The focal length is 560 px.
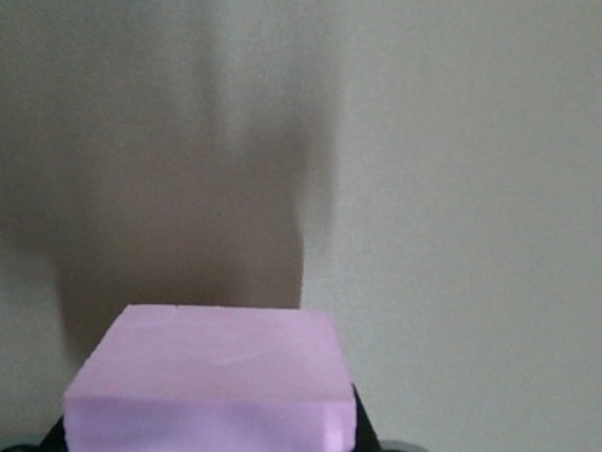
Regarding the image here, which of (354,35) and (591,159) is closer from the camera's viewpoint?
(354,35)

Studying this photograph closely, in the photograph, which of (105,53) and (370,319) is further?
(370,319)

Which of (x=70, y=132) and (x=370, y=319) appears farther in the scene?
(x=370, y=319)

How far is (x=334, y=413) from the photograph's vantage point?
0.118m

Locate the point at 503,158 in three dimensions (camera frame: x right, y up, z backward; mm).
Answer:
(70, 23, -198)

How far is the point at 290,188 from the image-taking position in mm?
183

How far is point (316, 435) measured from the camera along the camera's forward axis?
0.119 m

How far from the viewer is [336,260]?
0.642ft

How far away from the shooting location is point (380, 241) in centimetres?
19.7

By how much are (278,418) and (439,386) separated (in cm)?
12.5

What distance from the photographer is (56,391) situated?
18.8cm

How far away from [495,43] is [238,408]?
0.140 m

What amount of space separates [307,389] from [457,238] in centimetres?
10.3

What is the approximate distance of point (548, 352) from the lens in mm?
232

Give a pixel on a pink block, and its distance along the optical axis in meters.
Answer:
[209, 431], 0.117 meters

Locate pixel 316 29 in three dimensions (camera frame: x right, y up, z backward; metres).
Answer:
(0.004, 0.060, -0.168)

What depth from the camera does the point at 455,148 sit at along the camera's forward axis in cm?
19.2

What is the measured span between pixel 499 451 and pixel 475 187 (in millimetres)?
120
